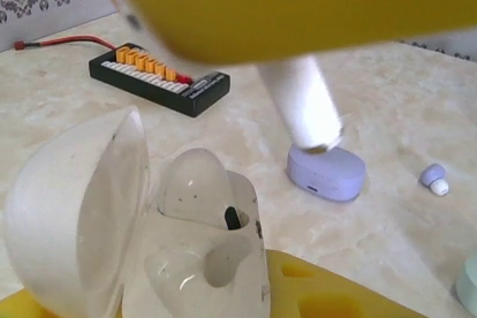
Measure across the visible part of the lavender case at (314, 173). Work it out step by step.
Real size ~ 5.7 cm
Edges: (287, 171), (364, 177)
Apparent size = sqrt((364 - 287)**2 + (177 - 171)**2) = 77 px
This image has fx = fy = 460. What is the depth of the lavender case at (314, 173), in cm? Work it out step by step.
Distance = focal length * real size / apparent size = 460 * 5.7 / 77 = 34.1 cm
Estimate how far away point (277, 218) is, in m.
0.326
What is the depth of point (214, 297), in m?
0.061
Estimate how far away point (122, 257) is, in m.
0.066
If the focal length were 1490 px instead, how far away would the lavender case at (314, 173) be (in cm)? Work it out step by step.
Distance = focal length * real size / apparent size = 1490 * 5.7 / 77 = 110.3 cm
